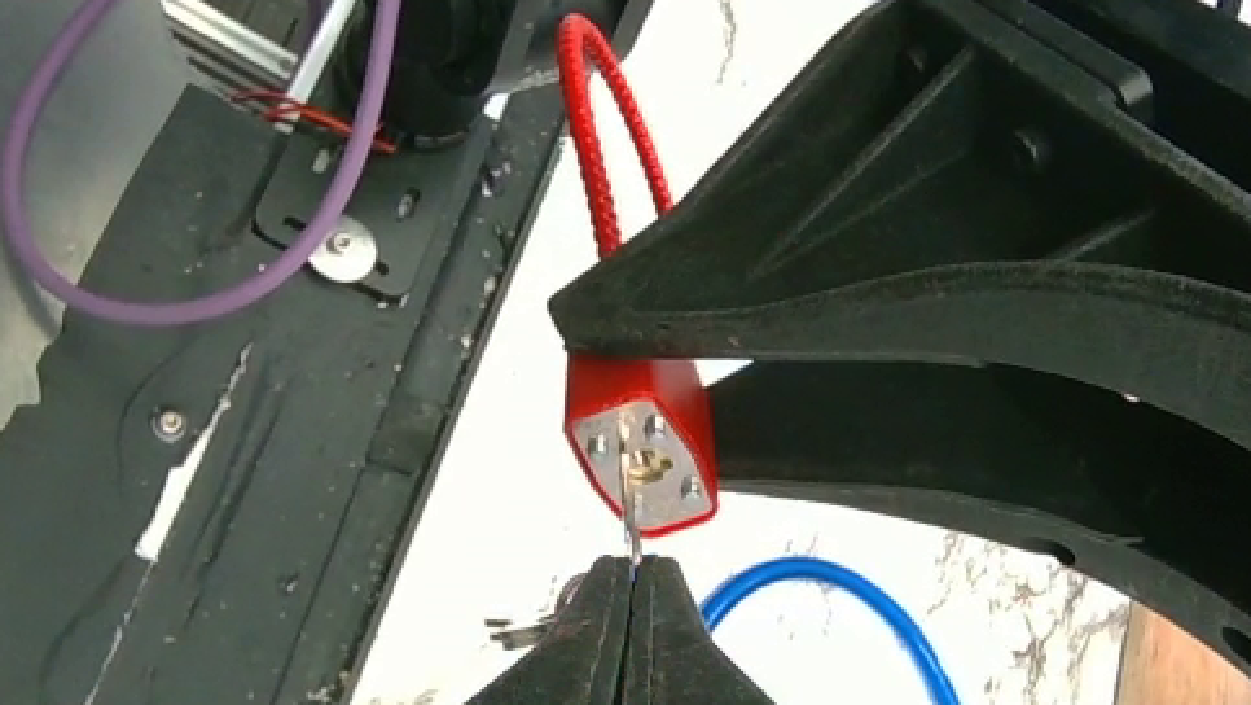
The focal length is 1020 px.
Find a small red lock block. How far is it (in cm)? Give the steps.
Location: (641, 410)
Endpoints: (571, 444), (713, 444)
Apparent size = 713 - 571 = 142 px
Real size ≈ 2.5 cm
Distance = focal length × real size / apparent size = 1020 × 2.5 / 142 = 18.0 cm
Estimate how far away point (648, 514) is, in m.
0.180
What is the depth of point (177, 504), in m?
0.378
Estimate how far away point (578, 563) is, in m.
0.466
